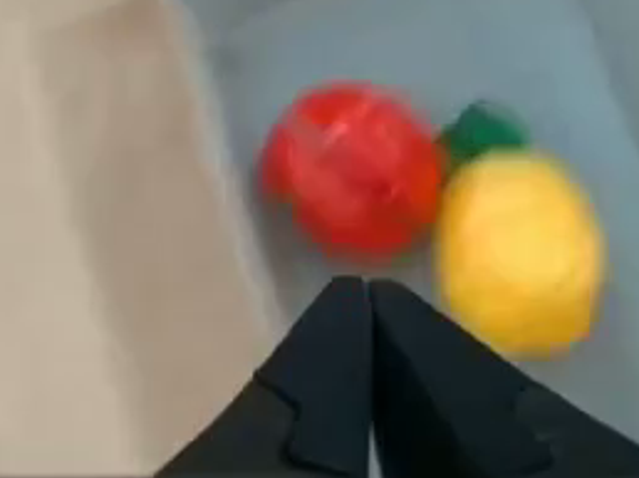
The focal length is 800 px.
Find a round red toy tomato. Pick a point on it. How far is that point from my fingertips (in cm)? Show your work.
Where the fingertips would meet: at (373, 321), depth ~ 11.0 cm
Round red toy tomato: at (350, 162), depth ~ 22.7 cm
Ahead = object depth - fingertip depth = 22.7 - 11.0 = 11.7 cm
Right of the fingertips ~ 0.4 cm
Down from the fingertips ~ -2.4 cm
Total distance = sqrt(ahead**2 + right**2 + down**2) = sqrt(11.7**2 + 0.4**2 + (-2.4)**2) = 12.0 cm
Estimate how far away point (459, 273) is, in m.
0.23
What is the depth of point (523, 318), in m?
0.22
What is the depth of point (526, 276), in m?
0.22
